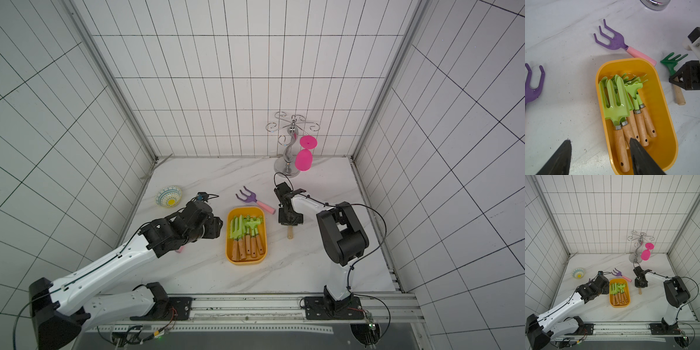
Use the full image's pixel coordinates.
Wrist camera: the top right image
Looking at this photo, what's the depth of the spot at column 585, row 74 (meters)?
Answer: approximately 0.270 m
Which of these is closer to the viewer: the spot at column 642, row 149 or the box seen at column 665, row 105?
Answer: the spot at column 642, row 149
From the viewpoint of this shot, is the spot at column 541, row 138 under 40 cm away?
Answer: yes
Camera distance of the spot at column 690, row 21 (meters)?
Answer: approximately 0.461 m
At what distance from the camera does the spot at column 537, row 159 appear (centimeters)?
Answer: approximately 19.8 cm
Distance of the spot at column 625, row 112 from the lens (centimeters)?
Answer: approximately 23.3 cm
